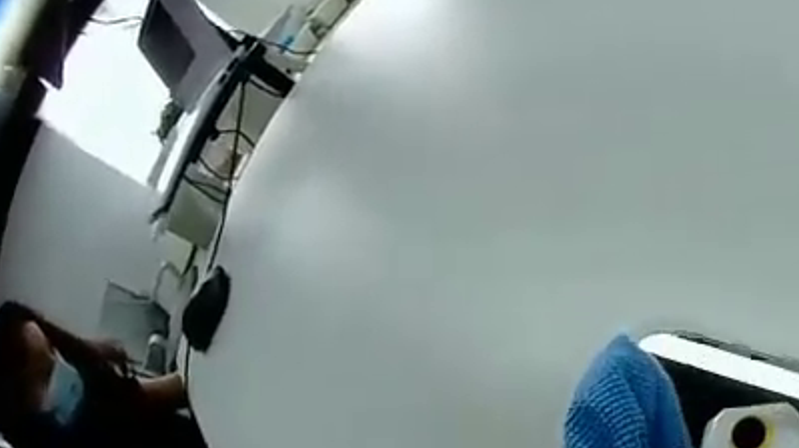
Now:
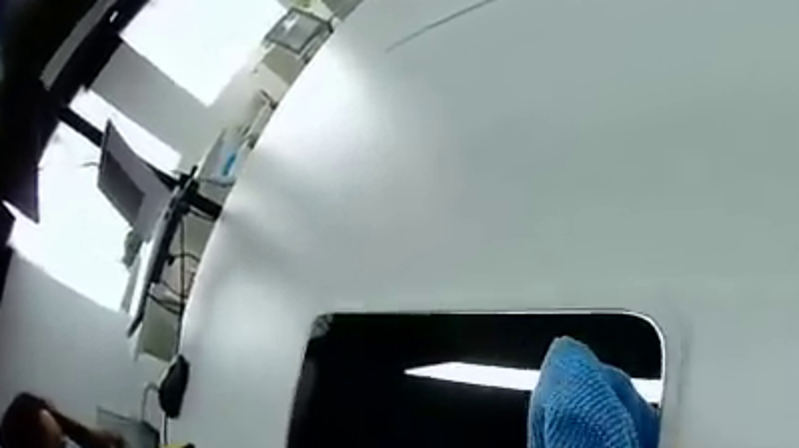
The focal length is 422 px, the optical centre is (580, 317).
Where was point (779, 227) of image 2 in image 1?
out of view
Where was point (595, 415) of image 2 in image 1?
moved
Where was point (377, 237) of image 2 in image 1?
[792, 225]
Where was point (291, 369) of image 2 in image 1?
[548, 411]
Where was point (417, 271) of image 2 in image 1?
out of view
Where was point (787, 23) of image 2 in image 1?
out of view
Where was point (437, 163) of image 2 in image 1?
out of view
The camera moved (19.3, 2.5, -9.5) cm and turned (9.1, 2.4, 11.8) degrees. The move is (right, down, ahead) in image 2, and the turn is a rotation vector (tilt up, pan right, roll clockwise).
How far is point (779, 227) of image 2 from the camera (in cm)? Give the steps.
Match in image 1: out of view, so can't triangulate
Depth ~ 14.1 cm
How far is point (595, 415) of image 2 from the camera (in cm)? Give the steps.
Match in image 1: it moved, so can't triangulate
Depth ~ 10.1 cm
